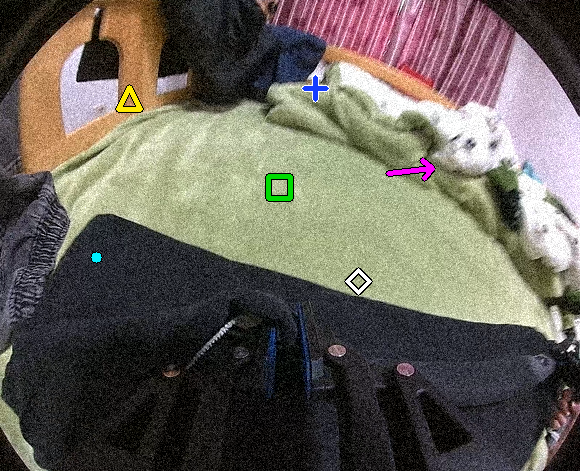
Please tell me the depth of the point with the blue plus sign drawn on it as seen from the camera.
Approx. 16.8 inches.
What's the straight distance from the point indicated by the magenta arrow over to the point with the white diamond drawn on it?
Approx. 16.8 inches.
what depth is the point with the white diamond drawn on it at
Approx. 8.4 inches.
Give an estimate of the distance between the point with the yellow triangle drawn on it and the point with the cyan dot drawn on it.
Approx. 15.0 inches.
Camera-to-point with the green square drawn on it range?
Approx. 11.4 inches.
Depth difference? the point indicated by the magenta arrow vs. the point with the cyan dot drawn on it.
Approx. 11.5 inches.
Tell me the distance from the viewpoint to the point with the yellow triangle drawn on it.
Approx. 11.1 inches.
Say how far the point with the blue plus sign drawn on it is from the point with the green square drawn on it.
Approx. 13.6 inches.
